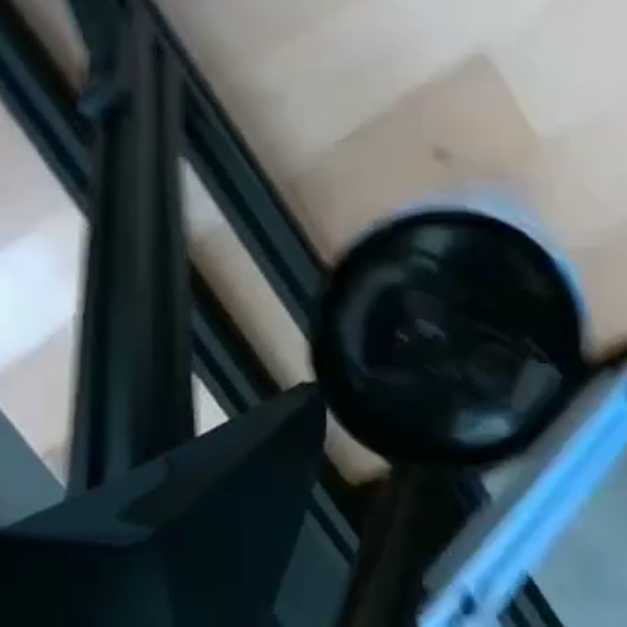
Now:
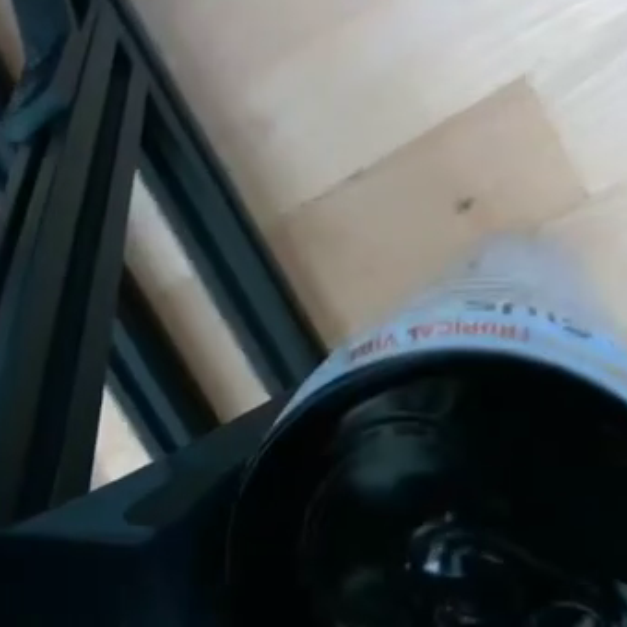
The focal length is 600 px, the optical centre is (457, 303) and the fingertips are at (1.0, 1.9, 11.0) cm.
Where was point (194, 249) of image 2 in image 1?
[225, 202]
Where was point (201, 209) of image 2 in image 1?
[229, 170]
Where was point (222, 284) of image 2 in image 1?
[249, 229]
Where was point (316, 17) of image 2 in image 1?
[308, 9]
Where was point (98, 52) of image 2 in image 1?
[143, 44]
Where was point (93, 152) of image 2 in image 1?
[156, 126]
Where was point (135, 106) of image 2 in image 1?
[173, 88]
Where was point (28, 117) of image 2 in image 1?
[101, 101]
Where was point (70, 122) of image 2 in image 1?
[135, 102]
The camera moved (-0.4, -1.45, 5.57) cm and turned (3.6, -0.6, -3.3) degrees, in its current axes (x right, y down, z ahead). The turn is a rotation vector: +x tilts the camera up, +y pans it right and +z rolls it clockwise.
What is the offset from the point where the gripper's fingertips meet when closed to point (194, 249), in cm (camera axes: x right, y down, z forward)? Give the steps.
Match in image 1: (225, 202)
Lens distortion: small
With the camera's turn undone = (225, 202) rotated by (-3.6, 0.6, 3.3) degrees = (239, 228)
Disparity in x = 239 - 194 = 45 px
Pixels from centre = 239 - 457 = -218 px
Depth = (focal length · move right - pixels from centre · move ahead) / disparity = (600 · (-0.4) - (-218) · 5.57) / 45 = (-240 - (-1214.26)) / 45 = 974.26 / 45 = 21.7 cm
Right of the camera = (x - centre x) · depth / focal length = (194 - 457) · 21.7 / 600 = -9.5 cm
Down from the camera = (y - centre y) · depth / focal length = (249 - 303) · 21.7 / 600 = -2.0 cm
Offset = (right, down, depth) - fingertips = (-9.5, -2.0, 21.7) - (1.0, 1.9, 11.0) = (-10.5, -3.9, 10.7) cm
Is that point where the fingertips would close? no
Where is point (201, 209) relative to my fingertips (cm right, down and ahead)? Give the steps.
Match in image 1: (229, 170)
Lens distortion: small
With the camera's turn undone = (229, 170) rotated by (-3.6, 0.6, 3.3) degrees = (246, 197)
Disparity in x = 246 - 201 = 45 px
Pixels from centre = 246 - 457 = -211 px
Depth = (focal length · move right - pixels from centre · move ahead) / disparity = (600 · (-0.4) - (-211) · 5.57) / 45 = (-240 - (-1175.27)) / 45 = 935.27 / 45 = 20.8 cm
Right of the camera = (x - centre x) · depth / focal length = (201 - 457) · 20.8 / 600 = -8.9 cm
Down from the camera = (y - centre y) · depth / focal length = (209 - 303) · 20.8 / 600 = -3.3 cm
Offset = (right, down, depth) - fingertips = (-8.9, -3.3, 20.8) - (1.0, 1.9, 11.0) = (-9.9, -5.2, 9.8) cm
Is that point where the fingertips would close? no
